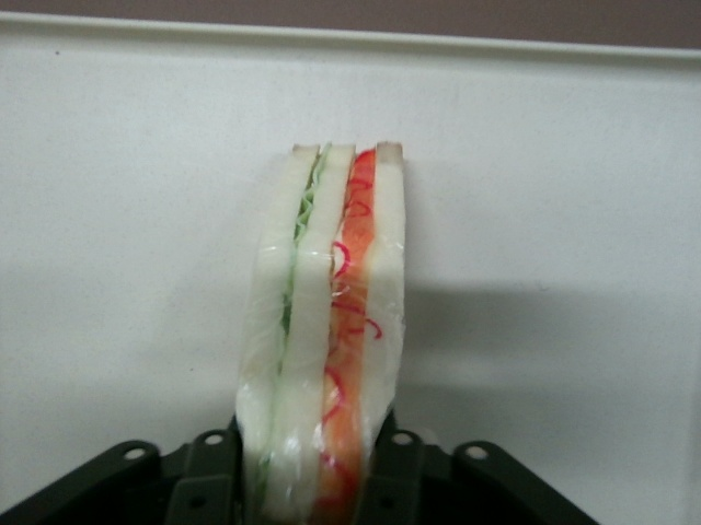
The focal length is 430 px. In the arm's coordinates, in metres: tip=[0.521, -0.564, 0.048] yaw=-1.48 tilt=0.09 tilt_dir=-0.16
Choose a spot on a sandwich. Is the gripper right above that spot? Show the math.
Sandwich: at (326, 328)
Going straight down, the gripper lands at: (321, 404)
Offset right in the picture ≈ 0.004 m
Offset up in the picture ≈ 0.037 m
Picture right, in the arm's axes = (cos(yaw), sin(yaw)) = (cos(-1.48), sin(-1.48)) = (0.091, -0.996)
Picture up, in the arm's axes = (-sin(yaw), cos(yaw)) = (0.996, 0.091)
Move = offset right * picture right + offset up * picture up = 0.004 * (0.091, -0.996) + 0.037 * (0.996, 0.091) = (0.037, -0.001) m
New position = tip + move = (0.521, -0.564) + (0.037, -0.001) = (0.558, -0.565) m
Length of the move = sqrt(0.037^2 + (-0.001)^2) = 0.037 m
Lined up (within 0.02 m)? 0.037 >= 0.02, so no
